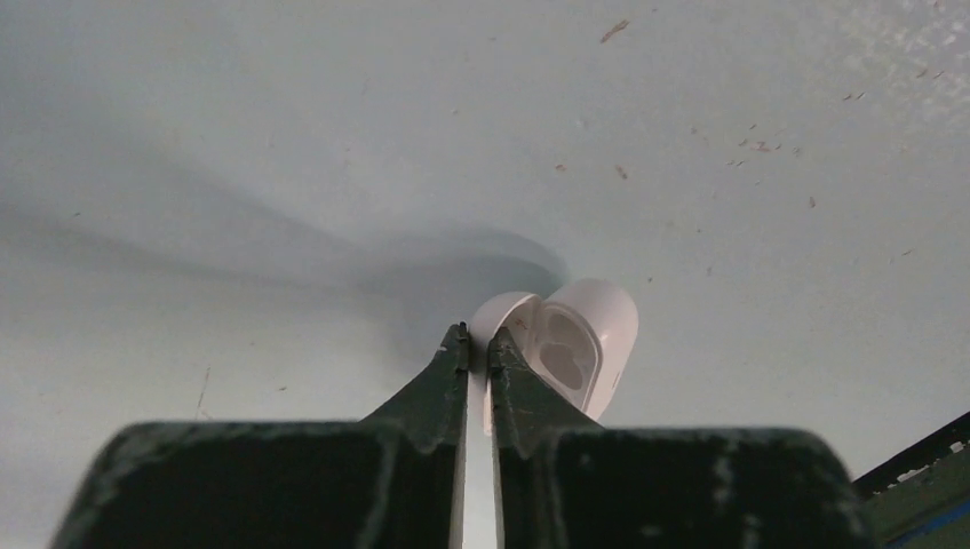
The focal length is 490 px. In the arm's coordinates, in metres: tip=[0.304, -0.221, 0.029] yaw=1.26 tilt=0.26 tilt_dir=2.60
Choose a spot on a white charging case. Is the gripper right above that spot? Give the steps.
White charging case: at (574, 331)
Spot straight below the gripper: (480, 301)
Gap right in the image ≈ 0.025 m
Gap up in the image ≈ 0.010 m (measured parallel to the ground, though from here the point appears below the landing spot)
Image right, in the arm's axes = (cos(yaw), sin(yaw)) = (cos(1.26), sin(1.26)) = (0.306, 0.952)
Image up, in the arm's axes = (-sin(yaw), cos(yaw)) = (-0.952, 0.306)
Move = gap right · image right + gap up · image up = 0.025 · (0.306, 0.952) + 0.010 · (-0.952, 0.306) = (-0.002, 0.027) m
New position = tip + move = (0.304, -0.221) + (-0.002, 0.027) = (0.302, -0.194) m
Distance to move = √((-0.002)² + 0.027²) = 0.027 m
Lined up (within 0.02 m)? 0.027 ≥ 0.02, so no
